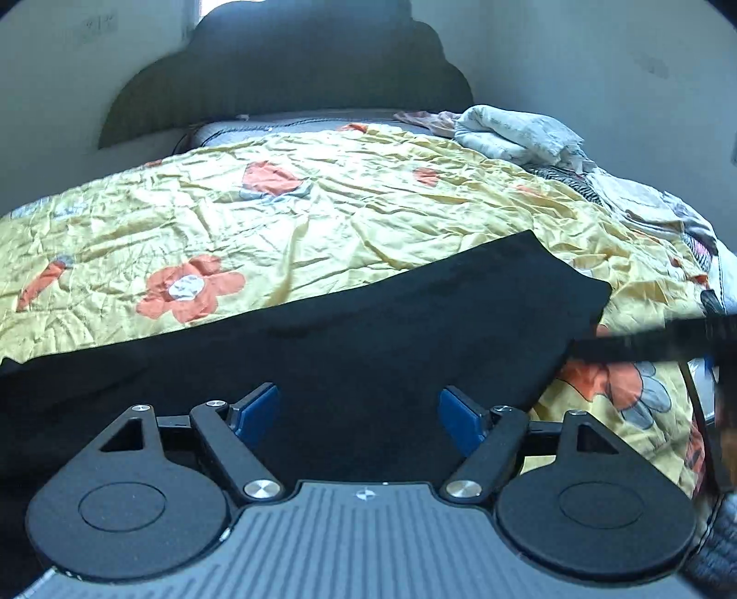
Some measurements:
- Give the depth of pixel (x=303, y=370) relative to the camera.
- 21.5 cm or so.
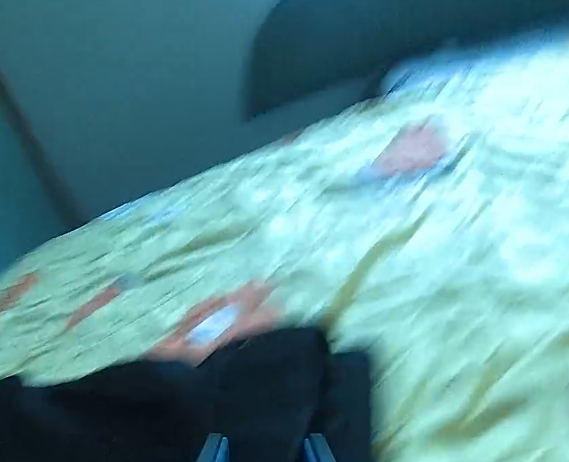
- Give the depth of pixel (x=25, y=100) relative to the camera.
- 159.8 cm or so.
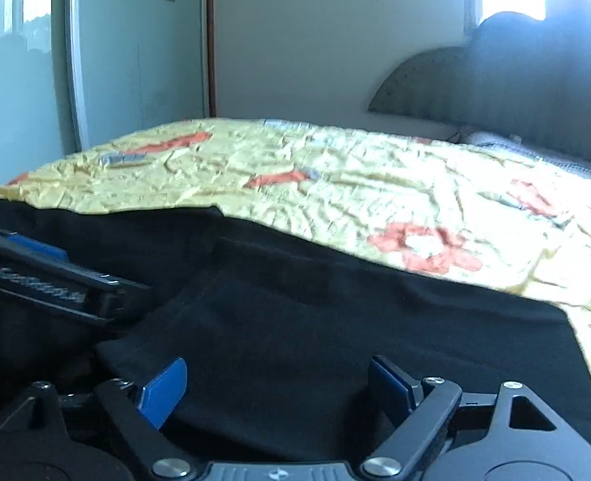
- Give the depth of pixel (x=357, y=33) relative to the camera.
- 132.0 cm or so.
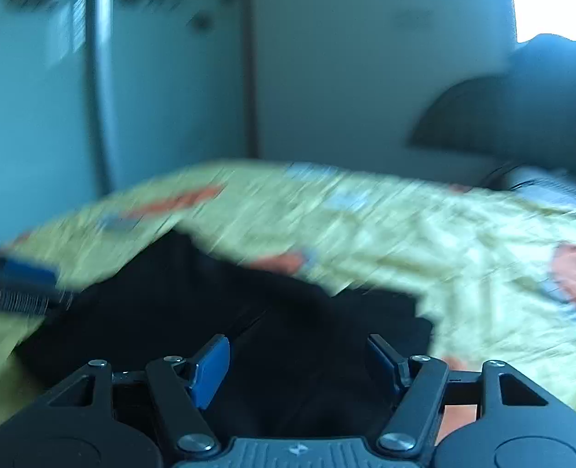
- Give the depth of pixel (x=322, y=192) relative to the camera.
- 59.4 cm or so.
